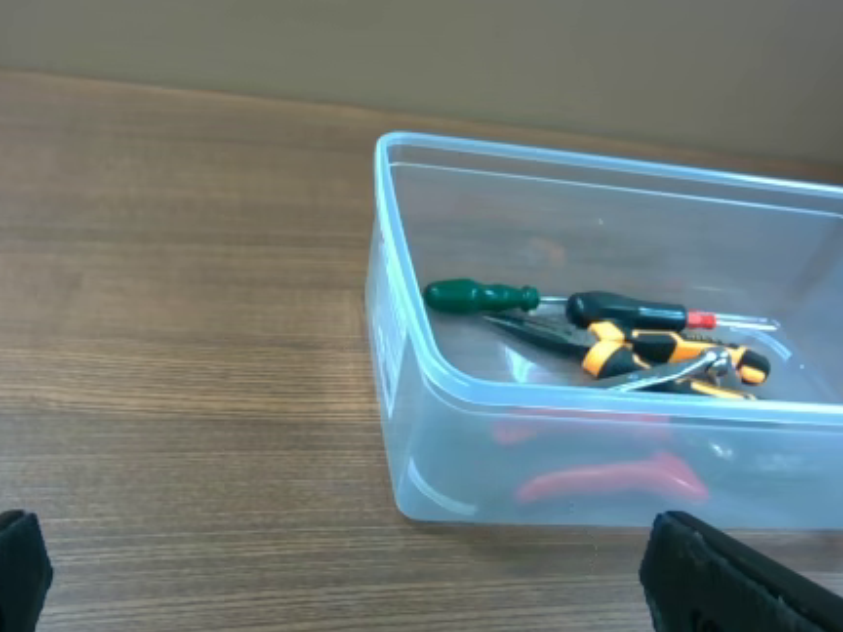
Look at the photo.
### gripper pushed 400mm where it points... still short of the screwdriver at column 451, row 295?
no

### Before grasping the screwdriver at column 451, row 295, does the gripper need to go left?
no

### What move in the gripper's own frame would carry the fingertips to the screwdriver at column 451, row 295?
right 59mm; down 79mm; forward 269mm

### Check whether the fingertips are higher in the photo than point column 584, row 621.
yes

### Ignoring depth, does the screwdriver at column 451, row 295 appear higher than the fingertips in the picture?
yes

